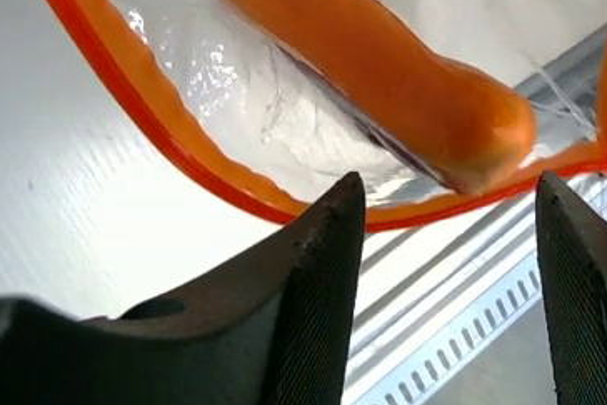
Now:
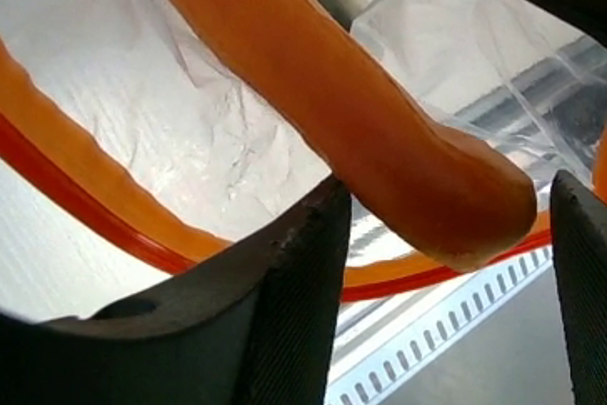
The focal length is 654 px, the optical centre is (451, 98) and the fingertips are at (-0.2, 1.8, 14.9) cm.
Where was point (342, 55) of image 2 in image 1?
[353, 1]
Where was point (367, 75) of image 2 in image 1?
[376, 15]
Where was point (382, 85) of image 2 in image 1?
[390, 22]
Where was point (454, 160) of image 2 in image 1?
[453, 76]
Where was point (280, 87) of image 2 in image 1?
[297, 29]
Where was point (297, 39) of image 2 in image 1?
out of view
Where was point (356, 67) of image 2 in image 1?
[366, 9]
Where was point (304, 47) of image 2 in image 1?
out of view
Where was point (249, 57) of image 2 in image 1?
[270, 7]
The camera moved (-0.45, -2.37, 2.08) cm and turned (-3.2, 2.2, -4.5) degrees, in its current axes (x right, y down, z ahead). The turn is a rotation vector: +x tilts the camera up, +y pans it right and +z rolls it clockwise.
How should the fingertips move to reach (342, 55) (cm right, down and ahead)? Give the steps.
In image 1: (353, 1)
Lens distortion: small
Corrected for the turn = (353, 1) rotated by (3.2, -2.2, 4.5) degrees = (336, -46)
Disparity in y = -46 − 55 = -101 px
Pixels from centre = -46 − 98 = -144 px
Depth = (focal length × move down − pixels from centre × move ahead) ÷ disparity = (654 × (-2.37) − (-144) × 2.08) ÷ (-101) = (-1549.98 − (-299.52)) ÷ (-101) = -1250.46 ÷ (-101) = 12.4 cm
Right of the camera = (x − centre x) × depth ÷ focal length = (342 − 451) × 12.4 ÷ 654 = -2.1 cm
Down from the camera = (y − centre y) × depth ÷ focal length = (55 − 98) × 12.4 ÷ 654 = -0.8 cm
From the fingertips = (right, down, depth) − fingertips = (-2.1, -0.8, 12.4) − (-0.2, 1.8, 14.9) = (-1.9, -2.6, -2.5) cm
Would closing now pinch that exact spot? no
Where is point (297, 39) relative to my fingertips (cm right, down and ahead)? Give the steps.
In image 1: out of view, so can't triangulate
Depth by eye ≈ 13.4 cm
Right of the camera = (x − centre x) × depth ÷ focal length = (297 − 451) × 13.4 ÷ 654 = -3.2 cm
Down from the camera = (y − centre y) × depth ÷ focal length = (39 − 98) × 13.4 ÷ 654 = -1.2 cm
From the fingertips = (right, down, depth) − fingertips = (-3.2, -1.2, 13.4) − (-0.2, 1.8, 14.9) = (-3.0, -3.0, -1.5) cm
Would closing now pinch that exact spot? no
